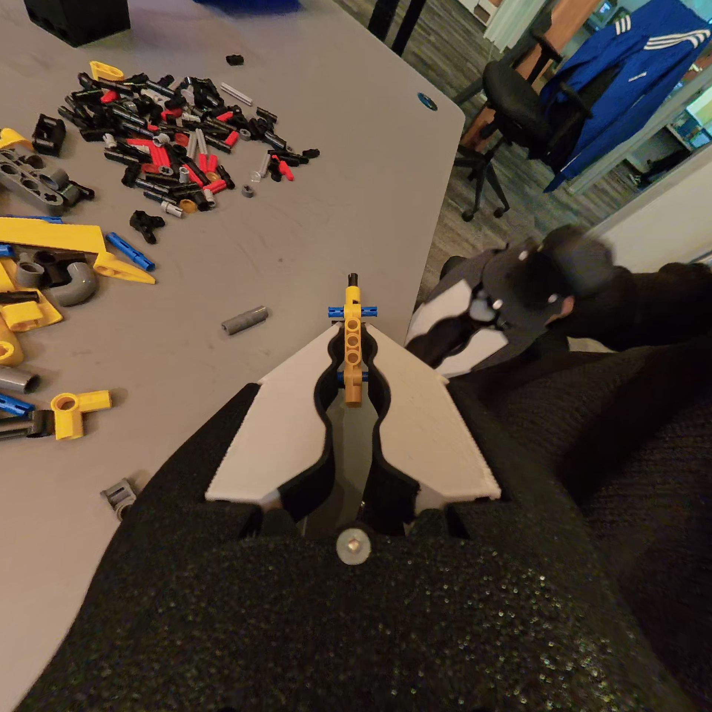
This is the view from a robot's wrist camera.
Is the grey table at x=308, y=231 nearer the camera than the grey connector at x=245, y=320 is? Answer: Nope.
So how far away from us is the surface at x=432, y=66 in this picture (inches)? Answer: 113.6
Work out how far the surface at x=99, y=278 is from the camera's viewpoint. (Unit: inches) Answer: 5.4
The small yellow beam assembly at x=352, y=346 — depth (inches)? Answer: 5.1
